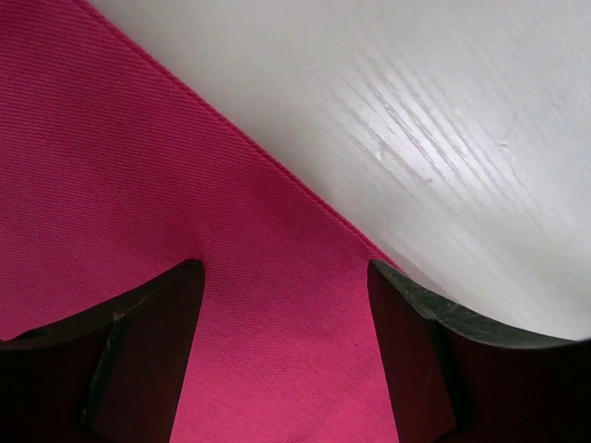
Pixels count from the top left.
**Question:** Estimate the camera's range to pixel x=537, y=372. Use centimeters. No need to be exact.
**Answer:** About 5 centimeters.

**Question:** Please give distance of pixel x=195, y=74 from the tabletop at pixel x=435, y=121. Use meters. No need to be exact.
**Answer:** About 0.09 meters.

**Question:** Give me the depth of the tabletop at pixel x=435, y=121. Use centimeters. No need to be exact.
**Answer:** About 14 centimeters.

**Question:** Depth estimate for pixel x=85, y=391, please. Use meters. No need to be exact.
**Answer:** About 0.07 meters.

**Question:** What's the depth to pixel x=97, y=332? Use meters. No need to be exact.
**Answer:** About 0.07 meters.

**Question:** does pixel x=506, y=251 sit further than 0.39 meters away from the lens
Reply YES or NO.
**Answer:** NO.

